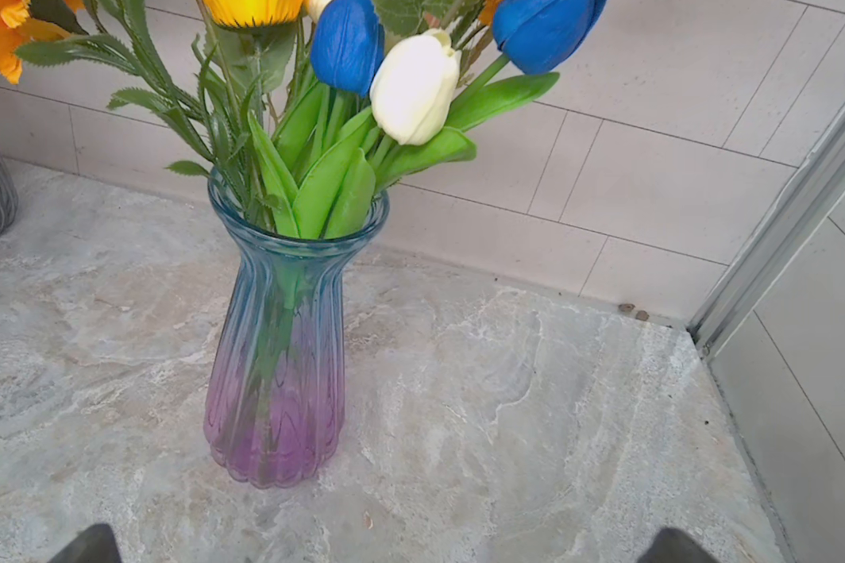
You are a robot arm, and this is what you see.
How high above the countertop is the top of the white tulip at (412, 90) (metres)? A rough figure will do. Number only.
0.32
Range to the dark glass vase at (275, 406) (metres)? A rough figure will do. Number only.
0.35
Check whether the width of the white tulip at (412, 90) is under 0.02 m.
no
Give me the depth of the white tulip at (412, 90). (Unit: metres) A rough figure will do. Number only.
0.22
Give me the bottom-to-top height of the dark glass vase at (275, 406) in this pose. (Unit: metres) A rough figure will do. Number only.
0.20
